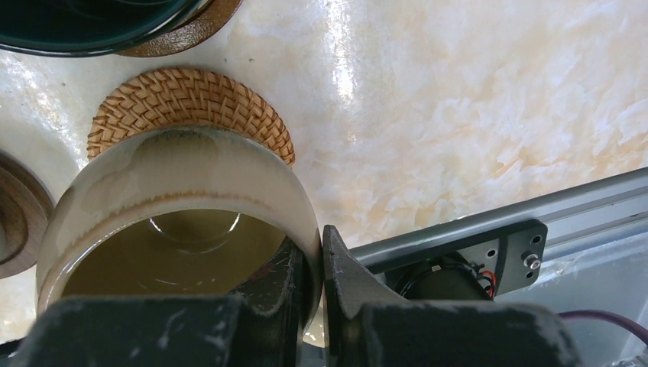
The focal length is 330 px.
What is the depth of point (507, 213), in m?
0.260
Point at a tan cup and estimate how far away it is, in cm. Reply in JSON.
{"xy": [176, 170], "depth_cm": 9.9}
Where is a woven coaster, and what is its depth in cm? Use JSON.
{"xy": [167, 97], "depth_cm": 16.3}
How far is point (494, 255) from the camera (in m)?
0.269
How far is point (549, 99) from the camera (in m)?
0.217
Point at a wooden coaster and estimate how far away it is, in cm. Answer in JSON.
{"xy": [189, 34], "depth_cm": 15.0}
